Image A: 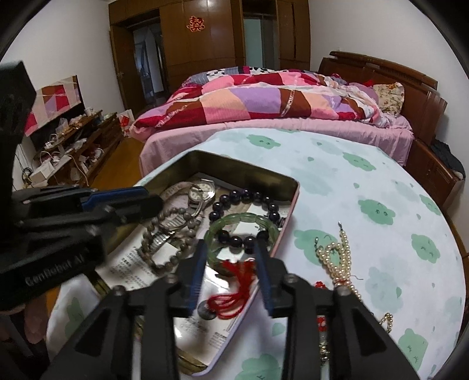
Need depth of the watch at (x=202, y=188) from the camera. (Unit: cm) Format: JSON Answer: {"result_cm": 22.5}
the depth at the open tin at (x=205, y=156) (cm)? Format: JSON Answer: {"result_cm": 23.2}
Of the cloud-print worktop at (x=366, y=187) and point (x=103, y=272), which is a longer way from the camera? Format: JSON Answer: {"result": "cloud-print worktop at (x=366, y=187)"}
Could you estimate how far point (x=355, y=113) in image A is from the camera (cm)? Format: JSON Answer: {"result_cm": 83.6}
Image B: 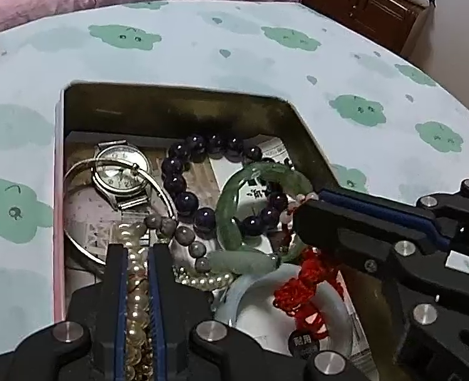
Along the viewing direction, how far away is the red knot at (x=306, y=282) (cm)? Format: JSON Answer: {"result_cm": 14.9}
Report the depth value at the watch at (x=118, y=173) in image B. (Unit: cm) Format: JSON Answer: {"result_cm": 21.2}
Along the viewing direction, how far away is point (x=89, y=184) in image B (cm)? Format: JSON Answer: {"result_cm": 20.9}
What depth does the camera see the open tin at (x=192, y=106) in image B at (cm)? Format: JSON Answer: {"result_cm": 23.7}
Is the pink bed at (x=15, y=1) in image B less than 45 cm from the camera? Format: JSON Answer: {"result": false}
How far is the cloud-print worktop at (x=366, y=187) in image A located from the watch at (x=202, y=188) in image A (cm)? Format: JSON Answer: {"result_cm": 25.1}
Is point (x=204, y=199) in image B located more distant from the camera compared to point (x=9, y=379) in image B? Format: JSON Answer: {"result": true}
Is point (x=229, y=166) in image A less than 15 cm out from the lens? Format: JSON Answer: {"result": false}
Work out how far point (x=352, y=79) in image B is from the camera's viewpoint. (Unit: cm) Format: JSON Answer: {"result_cm": 39.4}
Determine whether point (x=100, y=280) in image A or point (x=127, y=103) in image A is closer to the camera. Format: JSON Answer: {"result": "point (x=100, y=280) in image A"}
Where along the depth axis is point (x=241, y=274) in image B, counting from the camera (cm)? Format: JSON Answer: {"result_cm": 18.7}
